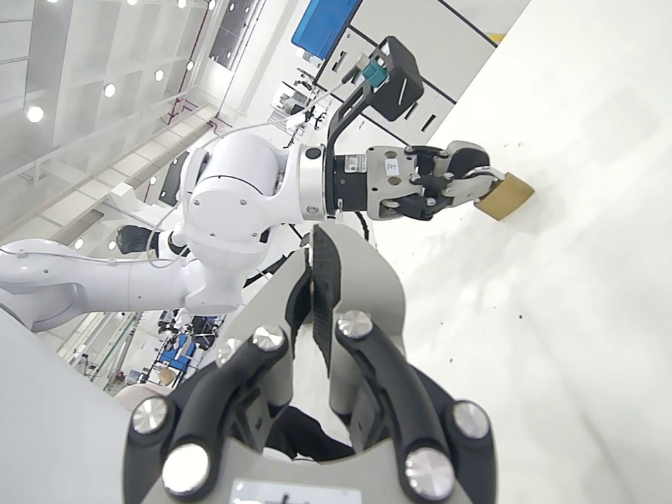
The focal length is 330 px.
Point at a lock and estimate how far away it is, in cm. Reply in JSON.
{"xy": [507, 195], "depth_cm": 30.5}
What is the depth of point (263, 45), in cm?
557.1
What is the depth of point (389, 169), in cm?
31.3
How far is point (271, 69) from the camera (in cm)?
570.0
